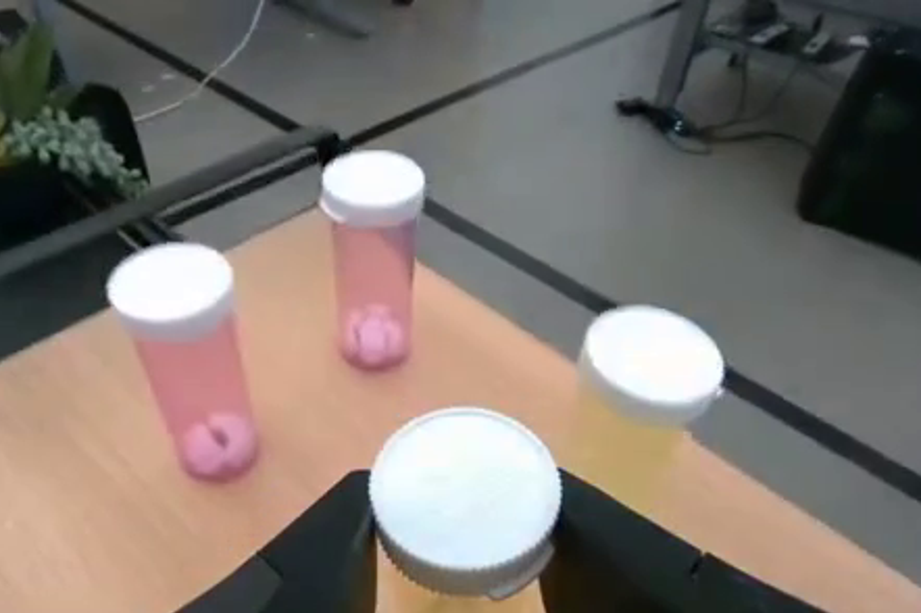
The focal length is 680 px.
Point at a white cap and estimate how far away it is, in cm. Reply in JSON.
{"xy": [655, 365], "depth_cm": 12.8}
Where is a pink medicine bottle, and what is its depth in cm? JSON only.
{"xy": [171, 282], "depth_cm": 14.5}
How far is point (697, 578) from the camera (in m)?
0.067
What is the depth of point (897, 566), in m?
1.263
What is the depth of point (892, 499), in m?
1.363
